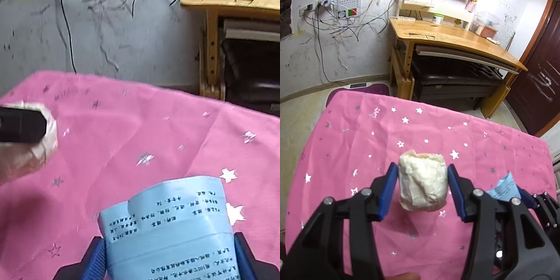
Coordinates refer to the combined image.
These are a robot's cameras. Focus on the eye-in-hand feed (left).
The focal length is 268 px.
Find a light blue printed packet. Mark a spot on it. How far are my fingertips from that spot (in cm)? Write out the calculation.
Where the fingertips would meet: at (168, 249), depth: about 12.9 cm
Light blue printed packet: at (173, 222), depth: about 10.1 cm
Forward = object depth - fingertip depth = 10.1 - 12.9 = -2.8 cm
Right of the fingertips: about 0.2 cm
Down from the fingertips: about -1.8 cm
Total distance = sqrt(forward^2 + right^2 + down^2) = sqrt((-2.8)^2 + 0.2^2 + (-1.8)^2) = 3.3 cm
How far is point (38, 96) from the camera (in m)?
0.278
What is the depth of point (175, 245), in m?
0.098
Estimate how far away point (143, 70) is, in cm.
145.4
